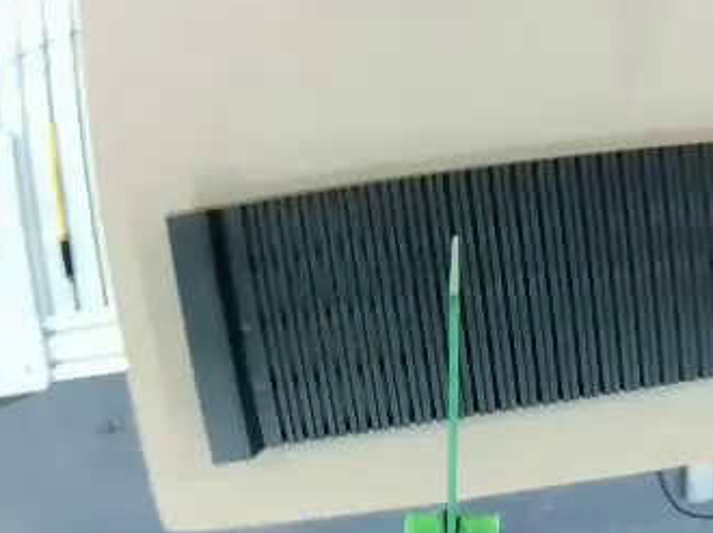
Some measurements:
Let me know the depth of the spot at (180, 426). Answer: 581 millimeters
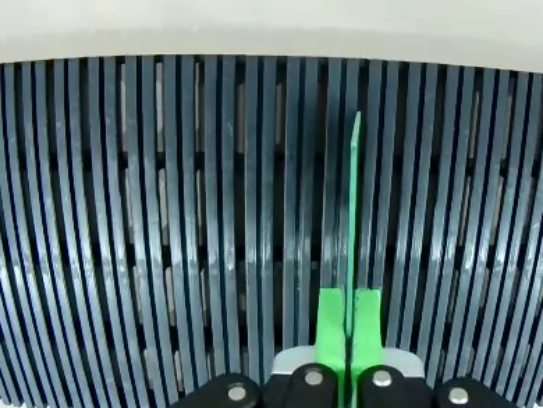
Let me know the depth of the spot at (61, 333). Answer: 223 millimeters
